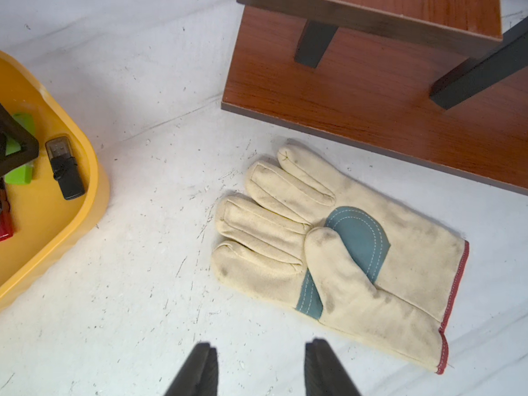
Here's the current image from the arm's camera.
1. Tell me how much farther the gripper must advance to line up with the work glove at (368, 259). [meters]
0.172 m forward.
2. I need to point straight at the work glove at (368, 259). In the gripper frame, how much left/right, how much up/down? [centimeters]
You'd move 10.6 cm right and 10.2 cm down.
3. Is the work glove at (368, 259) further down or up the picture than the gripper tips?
The work glove at (368, 259) is further up in the picture.
